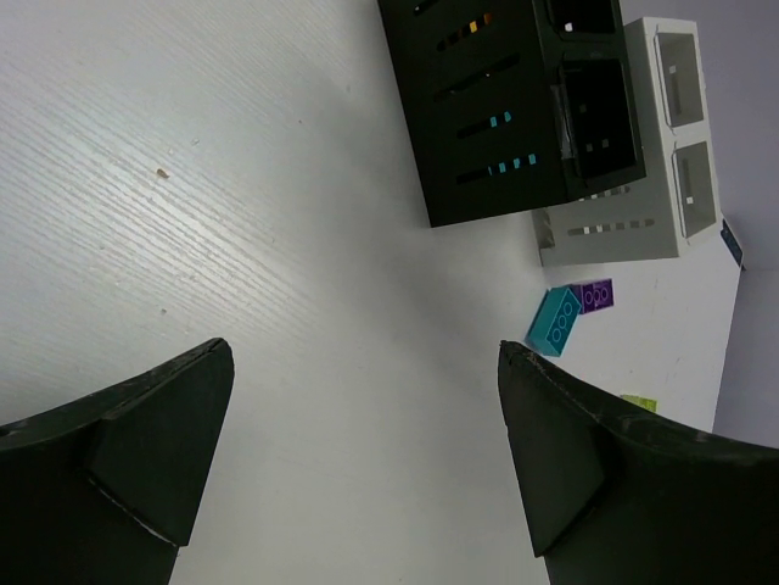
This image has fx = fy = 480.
Would the left arm have the shorter reach to the purple lego @ x=597, y=295, if arms stood at the photo's left and right edges?
1. yes
2. no
2
If you swept your gaze across the photo from one side edge to the other, which edge, right or left, should you start from to reach the purple lego @ x=597, y=295 as early as possible?
1. right
2. left
1
